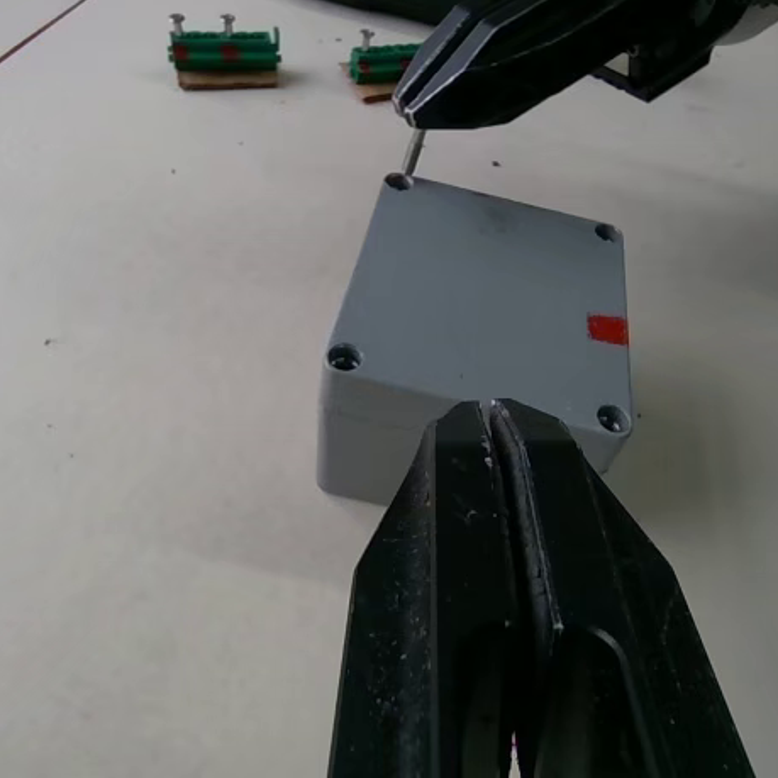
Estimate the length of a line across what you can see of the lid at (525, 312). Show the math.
Actual span ≈ 7.0 cm
Edge pixels: (355, 272), (625, 337)
Apparent span = √((625 − 355)² + (337 − 272)²) = 278 px
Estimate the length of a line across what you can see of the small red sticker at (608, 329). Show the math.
Actual span ≈ 1.1 cm
Edge pixels: (587, 327), (628, 332)
Apparent span = √((628 − 587)² + (332 − 327)²) = 41 px
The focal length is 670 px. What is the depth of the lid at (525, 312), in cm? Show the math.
Distance = focal length × actual span ÷ apparent span = 670 × 7.0 ÷ 278 = 16.9 cm
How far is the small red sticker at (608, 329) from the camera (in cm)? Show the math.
Distance = focal length × actual span ÷ apparent span = 670 × 1.1 ÷ 41 = 18.0 cm
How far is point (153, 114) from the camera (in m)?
0.279
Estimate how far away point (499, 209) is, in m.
0.186
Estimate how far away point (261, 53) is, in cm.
29.8
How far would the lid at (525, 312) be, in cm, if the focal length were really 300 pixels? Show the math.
Distance = focal length × actual span ÷ apparent span = 300 × 7.0 ÷ 278 = 7.6 cm
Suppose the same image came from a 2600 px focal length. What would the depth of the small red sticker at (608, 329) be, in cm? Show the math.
Distance = focal length × actual span ÷ apparent span = 2600 × 1.1 ÷ 41 = 69.8 cm
